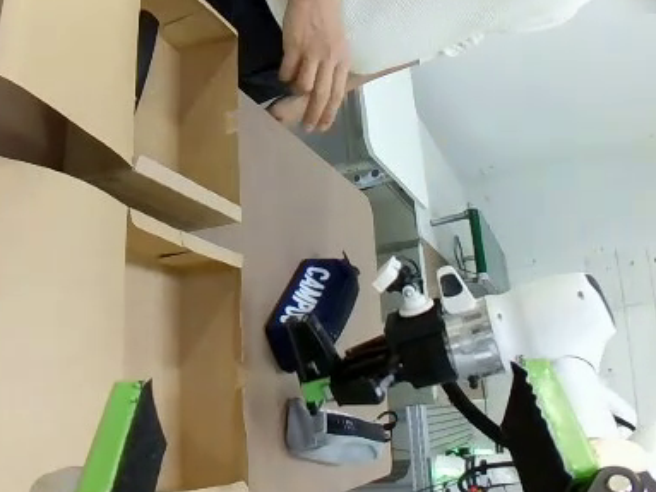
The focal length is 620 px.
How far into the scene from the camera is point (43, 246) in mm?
388

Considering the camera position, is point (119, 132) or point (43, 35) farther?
point (119, 132)

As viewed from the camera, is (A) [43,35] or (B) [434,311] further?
(B) [434,311]

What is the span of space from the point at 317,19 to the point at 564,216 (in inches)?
140.66

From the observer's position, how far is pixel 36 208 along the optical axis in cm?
38.6

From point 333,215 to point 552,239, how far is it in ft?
10.330

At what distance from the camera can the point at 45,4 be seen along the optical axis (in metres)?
0.376

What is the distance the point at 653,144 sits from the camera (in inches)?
149.42

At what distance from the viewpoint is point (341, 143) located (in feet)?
5.409

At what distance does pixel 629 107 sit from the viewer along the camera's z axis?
3.421 metres

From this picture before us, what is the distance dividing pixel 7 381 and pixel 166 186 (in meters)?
0.247

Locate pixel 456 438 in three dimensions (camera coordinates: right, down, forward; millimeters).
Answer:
(476, 708, 2190)

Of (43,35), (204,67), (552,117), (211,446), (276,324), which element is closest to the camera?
(43,35)

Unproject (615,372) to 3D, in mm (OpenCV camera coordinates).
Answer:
(1786, 791, 3524)

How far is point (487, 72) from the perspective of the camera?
10.492 ft

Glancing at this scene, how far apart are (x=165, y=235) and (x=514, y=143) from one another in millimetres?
3607

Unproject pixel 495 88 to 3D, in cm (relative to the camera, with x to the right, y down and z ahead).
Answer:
(94.4, -87.5, 331.7)

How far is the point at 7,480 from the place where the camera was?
31.9 cm

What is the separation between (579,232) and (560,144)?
0.583 metres

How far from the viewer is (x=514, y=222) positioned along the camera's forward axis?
405.4 centimetres

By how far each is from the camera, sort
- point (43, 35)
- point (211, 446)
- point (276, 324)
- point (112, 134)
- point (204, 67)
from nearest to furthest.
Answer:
point (43, 35) < point (112, 134) < point (211, 446) < point (204, 67) < point (276, 324)

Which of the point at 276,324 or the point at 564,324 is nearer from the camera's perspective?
the point at 564,324

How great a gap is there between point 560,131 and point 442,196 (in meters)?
1.668
